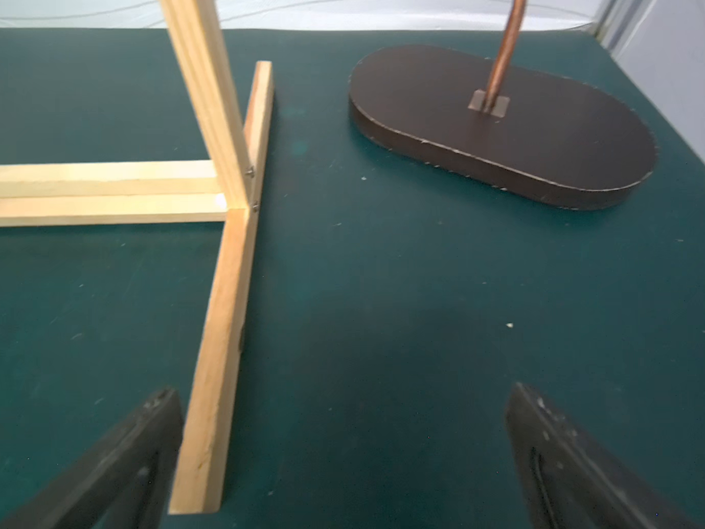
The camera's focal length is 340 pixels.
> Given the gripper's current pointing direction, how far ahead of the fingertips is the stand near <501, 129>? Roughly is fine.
Roughly 8 in ahead of the tips.
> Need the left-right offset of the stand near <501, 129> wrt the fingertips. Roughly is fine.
5 in to the right, more or less.
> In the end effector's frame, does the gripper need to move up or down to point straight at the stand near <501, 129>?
You'd move up.
